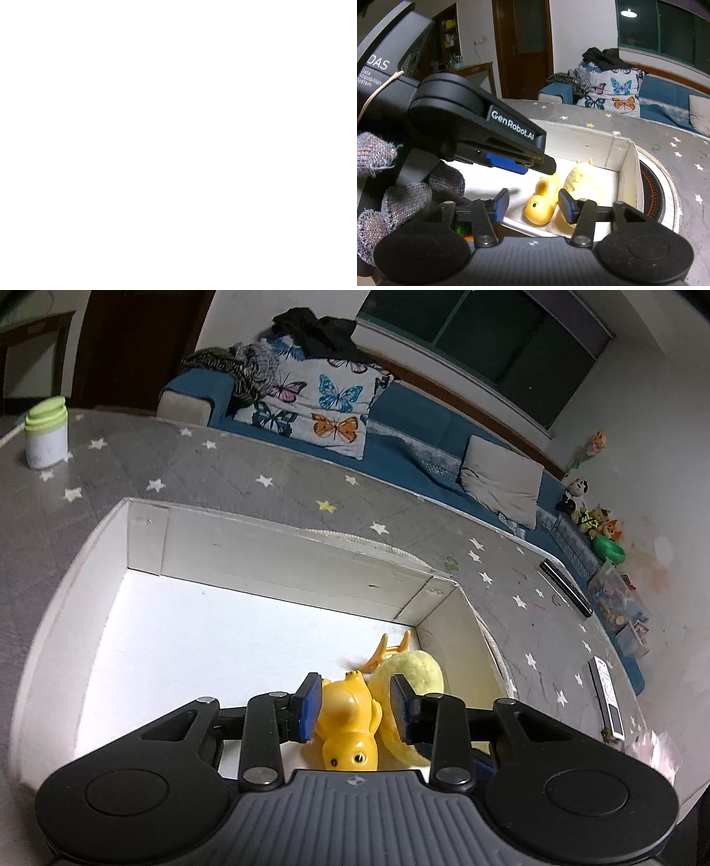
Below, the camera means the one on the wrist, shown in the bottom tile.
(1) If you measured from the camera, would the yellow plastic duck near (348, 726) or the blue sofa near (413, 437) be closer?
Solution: The yellow plastic duck
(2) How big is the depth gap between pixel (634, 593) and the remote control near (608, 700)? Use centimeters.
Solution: 115.0 centimetres
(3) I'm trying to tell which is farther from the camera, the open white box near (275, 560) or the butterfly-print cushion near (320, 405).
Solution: The butterfly-print cushion
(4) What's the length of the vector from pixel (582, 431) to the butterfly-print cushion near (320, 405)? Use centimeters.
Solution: 229.6 centimetres
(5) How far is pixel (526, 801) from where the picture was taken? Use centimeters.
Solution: 4.9 centimetres
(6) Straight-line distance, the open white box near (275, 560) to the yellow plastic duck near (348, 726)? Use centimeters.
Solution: 13.2 centimetres
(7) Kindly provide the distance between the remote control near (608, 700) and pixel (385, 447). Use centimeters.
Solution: 165.0 centimetres
